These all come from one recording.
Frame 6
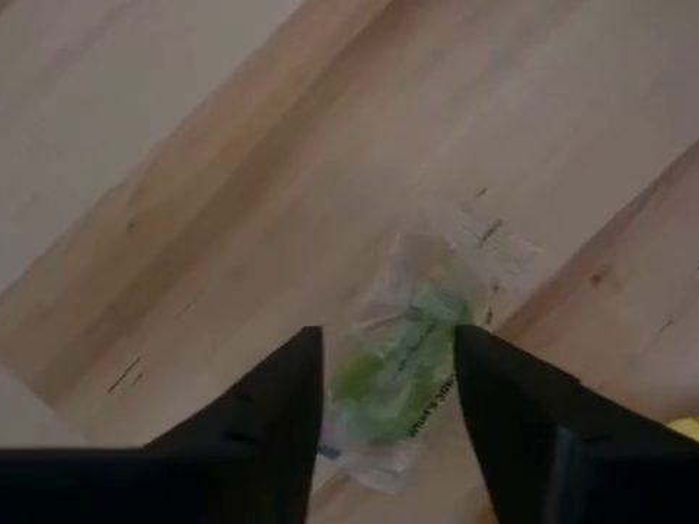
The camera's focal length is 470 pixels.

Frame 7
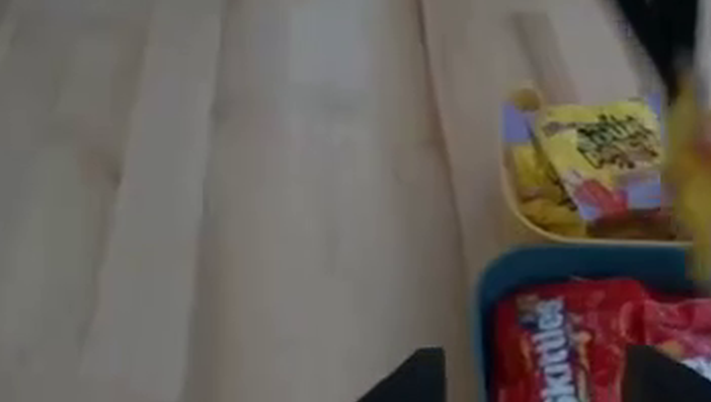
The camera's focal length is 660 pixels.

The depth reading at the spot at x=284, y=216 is 0.367 m.
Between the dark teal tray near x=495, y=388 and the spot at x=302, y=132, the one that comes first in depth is the dark teal tray near x=495, y=388.
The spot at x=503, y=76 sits 0.437 m from the camera.
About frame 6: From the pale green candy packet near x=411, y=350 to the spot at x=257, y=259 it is 0.046 m.
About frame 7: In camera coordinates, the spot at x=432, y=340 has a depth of 0.316 m.
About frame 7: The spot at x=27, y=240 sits 0.362 m from the camera.
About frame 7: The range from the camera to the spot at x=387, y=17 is 0.478 m.
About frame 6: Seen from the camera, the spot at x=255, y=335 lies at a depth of 0.119 m.
